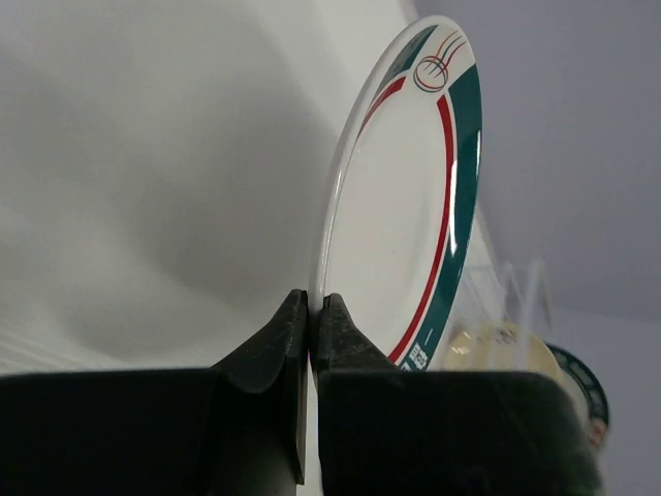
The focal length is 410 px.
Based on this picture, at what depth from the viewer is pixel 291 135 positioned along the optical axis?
269 mm

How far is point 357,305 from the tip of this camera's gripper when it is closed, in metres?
0.041

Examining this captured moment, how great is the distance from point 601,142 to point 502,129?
11.4cm

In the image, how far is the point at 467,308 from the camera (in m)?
0.645

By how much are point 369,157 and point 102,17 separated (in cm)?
12.2

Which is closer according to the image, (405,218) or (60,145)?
(60,145)

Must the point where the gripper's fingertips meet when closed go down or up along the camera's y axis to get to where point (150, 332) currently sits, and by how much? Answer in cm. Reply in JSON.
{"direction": "down", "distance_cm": 2.2}

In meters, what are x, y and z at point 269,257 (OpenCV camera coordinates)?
(-0.042, 0.002, 0.261)

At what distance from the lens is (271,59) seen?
0.242 metres

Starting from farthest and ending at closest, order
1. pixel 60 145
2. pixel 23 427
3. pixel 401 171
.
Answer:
pixel 401 171 > pixel 60 145 > pixel 23 427

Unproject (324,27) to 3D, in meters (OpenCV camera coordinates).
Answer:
(-0.006, -0.162, 0.288)

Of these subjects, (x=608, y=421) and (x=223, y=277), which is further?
(x=608, y=421)

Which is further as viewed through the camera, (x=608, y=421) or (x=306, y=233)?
(x=608, y=421)

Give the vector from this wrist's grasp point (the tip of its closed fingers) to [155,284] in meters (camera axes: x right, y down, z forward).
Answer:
(-0.081, -0.001, 0.048)

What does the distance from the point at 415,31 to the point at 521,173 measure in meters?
0.486

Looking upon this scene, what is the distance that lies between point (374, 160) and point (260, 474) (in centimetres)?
13.3

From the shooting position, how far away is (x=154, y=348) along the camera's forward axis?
0.200m

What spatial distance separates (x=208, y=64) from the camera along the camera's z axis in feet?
0.671

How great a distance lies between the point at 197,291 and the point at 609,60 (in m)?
0.445

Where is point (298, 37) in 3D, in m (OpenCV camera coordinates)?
(-0.023, -0.143, 0.265)

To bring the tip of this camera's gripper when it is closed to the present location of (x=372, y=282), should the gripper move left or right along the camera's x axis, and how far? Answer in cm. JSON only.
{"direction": "right", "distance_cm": 2.4}

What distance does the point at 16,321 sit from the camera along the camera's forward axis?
151mm

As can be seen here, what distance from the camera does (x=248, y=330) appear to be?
0.252 metres

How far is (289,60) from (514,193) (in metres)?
0.478

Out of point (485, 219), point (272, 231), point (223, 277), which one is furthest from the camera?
point (485, 219)

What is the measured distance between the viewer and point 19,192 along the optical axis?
0.148 meters

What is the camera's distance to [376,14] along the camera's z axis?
1.132 feet
